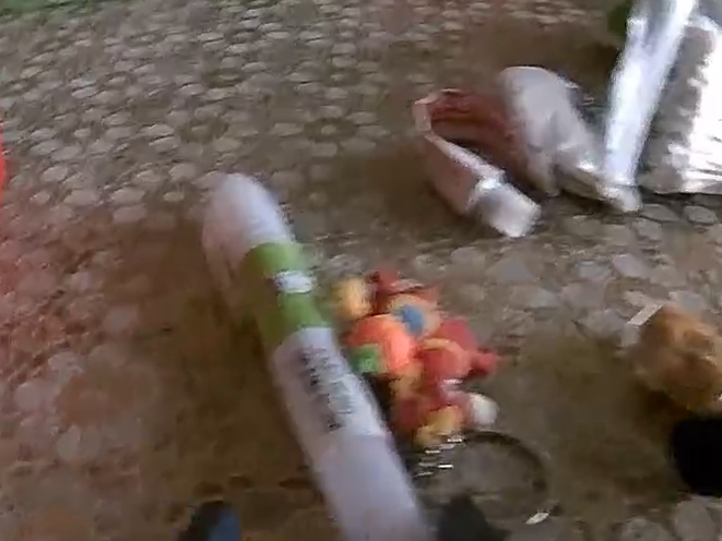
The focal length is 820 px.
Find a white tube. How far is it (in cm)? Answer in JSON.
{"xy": [250, 252], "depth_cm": 21.7}
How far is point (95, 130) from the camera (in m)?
0.30
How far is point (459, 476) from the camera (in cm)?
18.2
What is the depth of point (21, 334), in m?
0.22
